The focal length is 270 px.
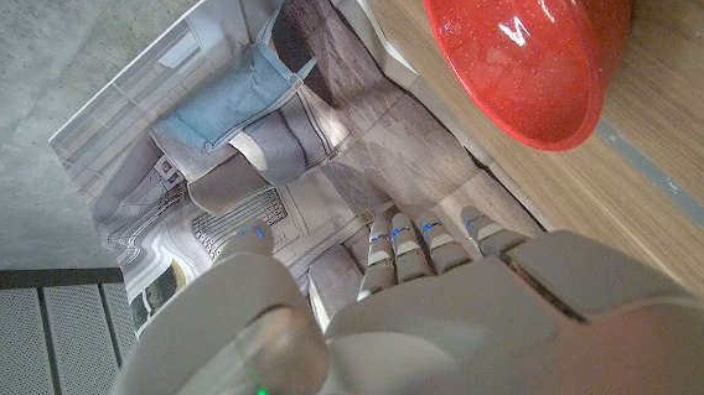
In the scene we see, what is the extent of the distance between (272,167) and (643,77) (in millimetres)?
612

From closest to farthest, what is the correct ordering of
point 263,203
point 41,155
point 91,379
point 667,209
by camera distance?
point 667,209 < point 263,203 < point 41,155 < point 91,379

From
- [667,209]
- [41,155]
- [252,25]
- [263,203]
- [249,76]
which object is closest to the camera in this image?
[667,209]

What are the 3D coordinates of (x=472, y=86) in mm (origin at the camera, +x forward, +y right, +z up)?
(255, 113, 94)

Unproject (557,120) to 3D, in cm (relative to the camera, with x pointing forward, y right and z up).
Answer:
(19.7, 15.0, 5.1)

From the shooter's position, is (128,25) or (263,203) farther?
(128,25)

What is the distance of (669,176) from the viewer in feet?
0.619

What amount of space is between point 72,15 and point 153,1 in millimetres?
181

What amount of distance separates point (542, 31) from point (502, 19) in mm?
32

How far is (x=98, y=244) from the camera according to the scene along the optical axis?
1266 mm

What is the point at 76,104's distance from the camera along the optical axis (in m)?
0.881

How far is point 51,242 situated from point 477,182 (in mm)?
1600

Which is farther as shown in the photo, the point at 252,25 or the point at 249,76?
the point at 252,25

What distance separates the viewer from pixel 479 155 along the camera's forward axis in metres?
0.501

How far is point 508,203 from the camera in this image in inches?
17.92

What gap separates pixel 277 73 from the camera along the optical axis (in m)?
0.633

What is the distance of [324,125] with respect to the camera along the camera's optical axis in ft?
2.055

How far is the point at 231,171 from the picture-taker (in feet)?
2.283

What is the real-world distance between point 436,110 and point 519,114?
0.333m

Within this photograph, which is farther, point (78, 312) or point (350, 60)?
point (78, 312)

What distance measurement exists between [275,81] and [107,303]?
1.272 metres

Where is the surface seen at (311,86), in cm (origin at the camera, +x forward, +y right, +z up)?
(64.0, -8.8, 22.9)

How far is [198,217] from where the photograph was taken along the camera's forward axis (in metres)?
0.614
